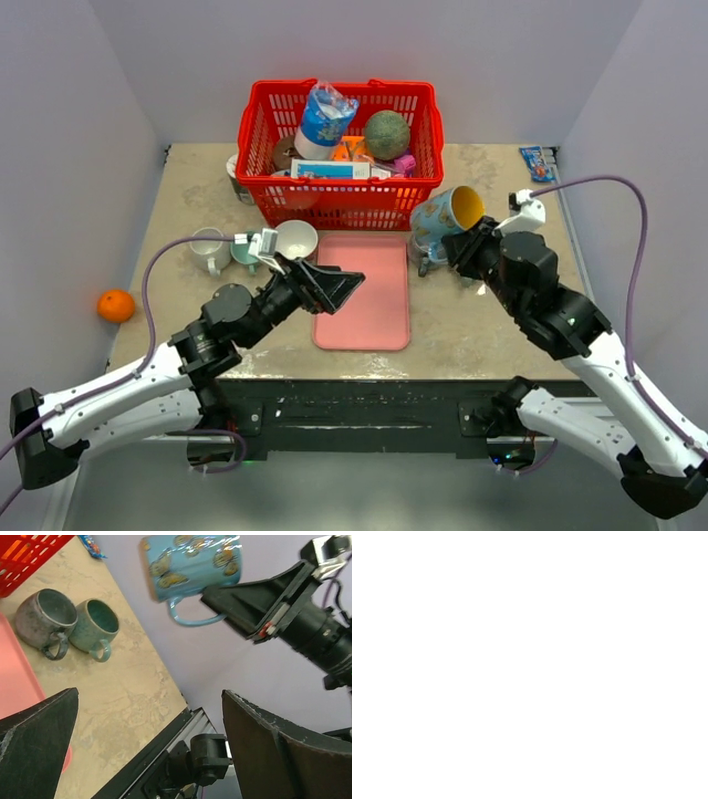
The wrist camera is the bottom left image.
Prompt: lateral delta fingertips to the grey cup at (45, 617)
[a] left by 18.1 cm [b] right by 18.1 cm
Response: a

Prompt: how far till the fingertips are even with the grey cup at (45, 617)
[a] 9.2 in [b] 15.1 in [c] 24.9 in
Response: a

